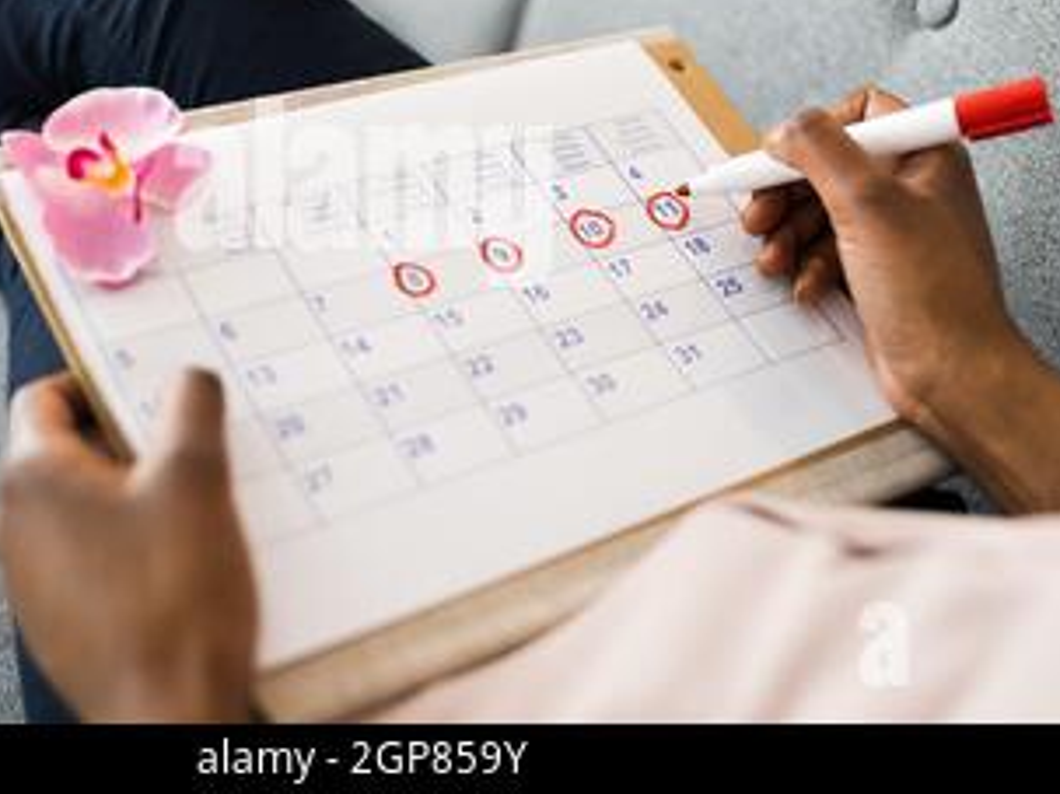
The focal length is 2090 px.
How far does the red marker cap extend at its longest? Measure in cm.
About 3.7 centimeters, I think.
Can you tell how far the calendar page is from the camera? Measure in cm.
It's 80.7 centimeters away.
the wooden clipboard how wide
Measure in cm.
Just about 27.4 centimeters.
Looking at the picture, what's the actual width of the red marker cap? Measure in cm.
Roughly 1.7 centimeters.
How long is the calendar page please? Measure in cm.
Maybe 29.3 centimeters.
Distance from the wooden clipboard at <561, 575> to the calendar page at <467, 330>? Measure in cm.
Estimated: 10.7 centimeters.
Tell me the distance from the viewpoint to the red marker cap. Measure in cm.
81.0 centimeters.
